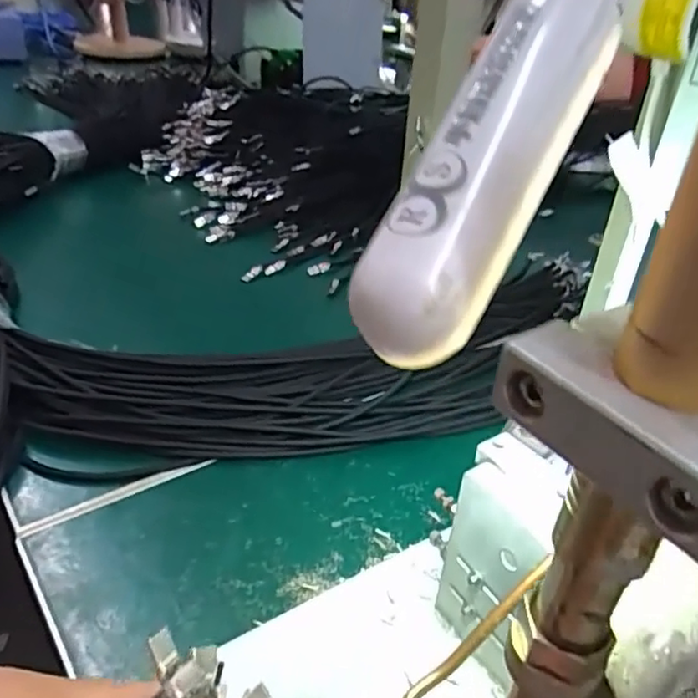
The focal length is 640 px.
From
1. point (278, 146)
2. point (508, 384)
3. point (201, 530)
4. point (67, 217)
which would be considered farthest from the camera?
point (278, 146)

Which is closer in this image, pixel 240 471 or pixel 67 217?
pixel 240 471

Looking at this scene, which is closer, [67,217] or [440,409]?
[440,409]

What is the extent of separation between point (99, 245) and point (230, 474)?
48.6 centimetres

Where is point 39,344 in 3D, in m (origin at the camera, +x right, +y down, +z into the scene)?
(-0.193, -0.003, 0.416)

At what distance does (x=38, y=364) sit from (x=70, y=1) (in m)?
1.27

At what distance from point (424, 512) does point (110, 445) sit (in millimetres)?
183

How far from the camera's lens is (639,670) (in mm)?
146

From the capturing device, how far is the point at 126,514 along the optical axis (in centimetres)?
34.4

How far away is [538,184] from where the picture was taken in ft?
0.38

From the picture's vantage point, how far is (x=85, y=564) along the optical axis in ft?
1.06

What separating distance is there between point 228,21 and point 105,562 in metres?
1.18

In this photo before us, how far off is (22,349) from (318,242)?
0.32 metres

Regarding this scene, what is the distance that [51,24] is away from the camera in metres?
1.40

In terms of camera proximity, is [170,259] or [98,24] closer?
[170,259]

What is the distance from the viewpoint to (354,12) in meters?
0.98

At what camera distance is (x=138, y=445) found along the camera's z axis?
38.0cm

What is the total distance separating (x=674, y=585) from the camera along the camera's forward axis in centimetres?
15.2

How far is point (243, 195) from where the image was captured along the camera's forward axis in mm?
721

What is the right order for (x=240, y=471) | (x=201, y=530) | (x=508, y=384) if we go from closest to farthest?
(x=508, y=384) → (x=201, y=530) → (x=240, y=471)

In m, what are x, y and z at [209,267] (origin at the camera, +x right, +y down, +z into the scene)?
(-0.163, -0.097, 0.766)

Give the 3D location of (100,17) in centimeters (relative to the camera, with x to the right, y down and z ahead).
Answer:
(-52.1, -70.0, 137.9)

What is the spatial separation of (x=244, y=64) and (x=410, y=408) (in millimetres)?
891
